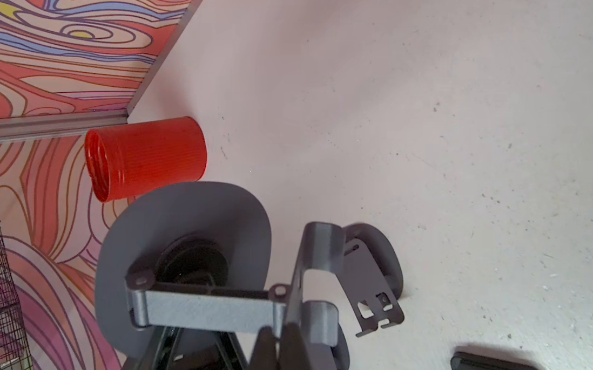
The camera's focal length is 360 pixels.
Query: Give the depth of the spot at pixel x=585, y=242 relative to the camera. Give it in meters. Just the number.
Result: 0.272
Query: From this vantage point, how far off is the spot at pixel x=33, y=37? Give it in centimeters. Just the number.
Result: 52.6
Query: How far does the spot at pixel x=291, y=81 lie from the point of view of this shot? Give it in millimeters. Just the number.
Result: 436
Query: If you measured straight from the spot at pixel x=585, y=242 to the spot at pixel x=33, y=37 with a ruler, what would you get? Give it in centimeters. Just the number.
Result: 70.9
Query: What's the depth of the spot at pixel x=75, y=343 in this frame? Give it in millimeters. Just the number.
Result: 694
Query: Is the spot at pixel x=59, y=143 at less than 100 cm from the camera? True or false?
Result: true
